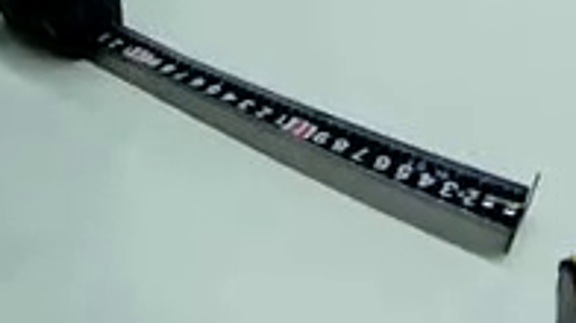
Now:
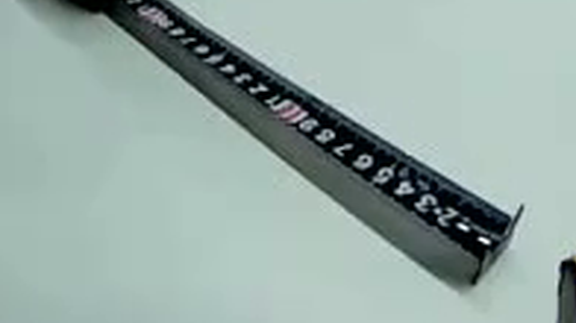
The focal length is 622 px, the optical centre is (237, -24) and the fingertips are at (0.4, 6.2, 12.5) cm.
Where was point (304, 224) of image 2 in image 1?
[319, 229]
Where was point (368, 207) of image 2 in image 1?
[393, 201]
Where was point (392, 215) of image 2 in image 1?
[418, 205]
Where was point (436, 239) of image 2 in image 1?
[464, 219]
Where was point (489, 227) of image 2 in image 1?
[511, 199]
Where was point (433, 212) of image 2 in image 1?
[457, 196]
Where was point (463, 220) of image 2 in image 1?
[486, 198]
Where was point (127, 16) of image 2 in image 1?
[111, 59]
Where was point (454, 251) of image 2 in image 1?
[482, 226]
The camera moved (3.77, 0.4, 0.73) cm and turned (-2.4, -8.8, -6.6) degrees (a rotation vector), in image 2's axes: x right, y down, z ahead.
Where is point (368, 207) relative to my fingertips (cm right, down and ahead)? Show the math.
In image 1: (393, 201)
Lens distortion: noticeable, but triangulation still works here
Without the rotation = (393, 201) rotated by (2.4, 8.8, 6.6) degrees = (469, 205)
Parallax in x = 469 - 368 = 101 px
Pixels from centre = 469 - 237 = 232 px
Depth = (focal length · move right - pixels from centre · move ahead) / parallax = (622 · 3.77 - 232 · 0.73) / 101 = (2344.94 - 169.36) / 101 = 2175.58 / 101 = 21.5 cm
Right of the camera ≈ 4.9 cm
Down from the camera ≈ 8.5 cm
From the fingertips = (right, down, depth) - fingertips = (4.9, 8.5, 21.5) - (0.4, 6.2, 12.5) = (4.5, 2.3, 9.0) cm
Between the fingers? no
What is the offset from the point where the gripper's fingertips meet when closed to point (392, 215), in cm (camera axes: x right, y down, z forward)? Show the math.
In image 1: (418, 205)
Lens distortion: noticeable, but triangulation still works here
Without the rotation = (418, 205) rotated by (2.4, 8.8, 6.6) degrees = (495, 213)
Parallax in x = 495 - 392 = 103 px
Pixels from centre = 495 - 237 = 258 px
Depth = (focal length · move right - pixels from centre · move ahead) / parallax = (622 · 3.77 - 258 · 0.73) / 103 = (2344.94 - 188.34) / 103 = 2156.6 / 103 = 20.9 cm
Right of the camera ≈ 5.6 cm
Down from the camera ≈ 8.7 cm
From the fingertips = (right, down, depth) - fingertips = (5.6, 8.7, 20.9) - (0.4, 6.2, 12.5) = (5.2, 2.5, 8.4) cm
Between the fingers? no
